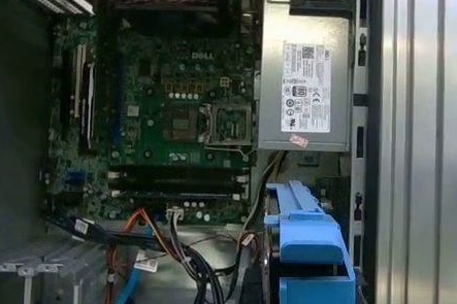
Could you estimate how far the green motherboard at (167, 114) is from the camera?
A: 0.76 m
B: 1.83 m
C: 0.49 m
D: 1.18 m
C
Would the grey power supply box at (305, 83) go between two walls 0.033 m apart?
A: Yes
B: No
B
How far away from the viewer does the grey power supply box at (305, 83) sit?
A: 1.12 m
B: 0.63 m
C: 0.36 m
C
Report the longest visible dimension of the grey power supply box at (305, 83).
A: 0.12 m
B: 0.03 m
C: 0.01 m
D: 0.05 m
A
